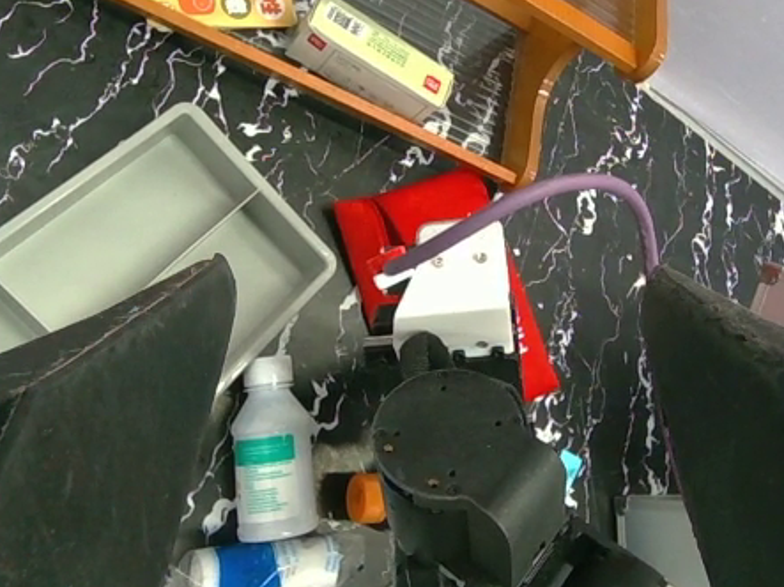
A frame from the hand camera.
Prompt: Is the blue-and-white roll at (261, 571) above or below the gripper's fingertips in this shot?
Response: Below.

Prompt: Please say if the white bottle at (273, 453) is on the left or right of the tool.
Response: Left.

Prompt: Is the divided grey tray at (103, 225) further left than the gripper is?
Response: Yes.

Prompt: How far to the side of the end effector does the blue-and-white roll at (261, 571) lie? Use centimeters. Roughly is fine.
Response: Left by 10 cm.

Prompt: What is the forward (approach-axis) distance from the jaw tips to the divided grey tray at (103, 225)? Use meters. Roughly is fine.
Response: 0.17 m.

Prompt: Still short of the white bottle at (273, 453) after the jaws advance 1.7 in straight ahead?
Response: Yes.

